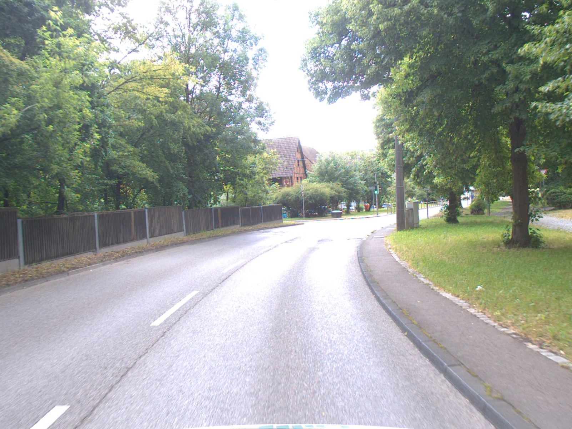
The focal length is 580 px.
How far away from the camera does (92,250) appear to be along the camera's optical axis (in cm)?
1521

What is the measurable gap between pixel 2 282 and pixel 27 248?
1.75 metres

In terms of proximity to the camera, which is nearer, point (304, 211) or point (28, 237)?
point (28, 237)

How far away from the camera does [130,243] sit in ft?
58.7

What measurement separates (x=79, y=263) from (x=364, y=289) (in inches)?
275

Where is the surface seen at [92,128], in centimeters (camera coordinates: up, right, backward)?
(201, -476, -1407)

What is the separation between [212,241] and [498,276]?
1626cm

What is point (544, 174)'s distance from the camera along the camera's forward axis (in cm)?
1825

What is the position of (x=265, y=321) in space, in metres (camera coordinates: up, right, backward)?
(-1.38, -0.27, -7.78)

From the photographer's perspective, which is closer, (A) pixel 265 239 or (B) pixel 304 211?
(A) pixel 265 239

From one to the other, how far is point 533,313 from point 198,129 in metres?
19.2

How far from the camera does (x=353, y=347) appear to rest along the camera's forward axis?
21.3 feet

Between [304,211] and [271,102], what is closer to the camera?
[271,102]

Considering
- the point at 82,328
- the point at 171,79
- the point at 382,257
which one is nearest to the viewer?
the point at 82,328

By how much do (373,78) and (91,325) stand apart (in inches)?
386

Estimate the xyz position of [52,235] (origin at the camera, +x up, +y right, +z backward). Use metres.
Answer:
(-0.45, -5.30, -13.01)

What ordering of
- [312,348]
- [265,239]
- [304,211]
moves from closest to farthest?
[312,348] → [265,239] → [304,211]

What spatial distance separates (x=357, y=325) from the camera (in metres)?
7.72

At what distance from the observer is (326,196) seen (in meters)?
61.7

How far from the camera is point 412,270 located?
42.9 ft

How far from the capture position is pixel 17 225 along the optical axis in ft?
37.8

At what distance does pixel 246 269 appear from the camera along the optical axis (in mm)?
14156

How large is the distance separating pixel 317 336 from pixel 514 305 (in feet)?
8.44
